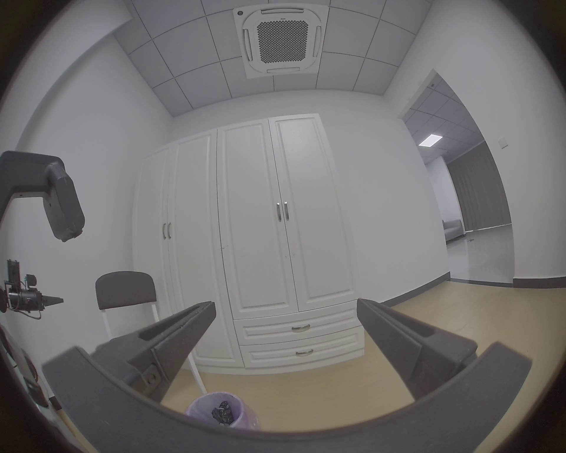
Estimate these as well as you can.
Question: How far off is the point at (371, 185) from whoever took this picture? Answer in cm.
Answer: Roughly 150.2 cm

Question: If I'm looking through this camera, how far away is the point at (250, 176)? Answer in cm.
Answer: Roughly 94.1 cm

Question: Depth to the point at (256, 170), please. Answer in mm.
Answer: Roughly 946 mm

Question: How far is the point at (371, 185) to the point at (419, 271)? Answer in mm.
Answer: Roughly 1153 mm

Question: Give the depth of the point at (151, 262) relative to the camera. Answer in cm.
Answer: Roughly 86.3 cm

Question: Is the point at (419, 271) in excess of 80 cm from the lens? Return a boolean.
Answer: True

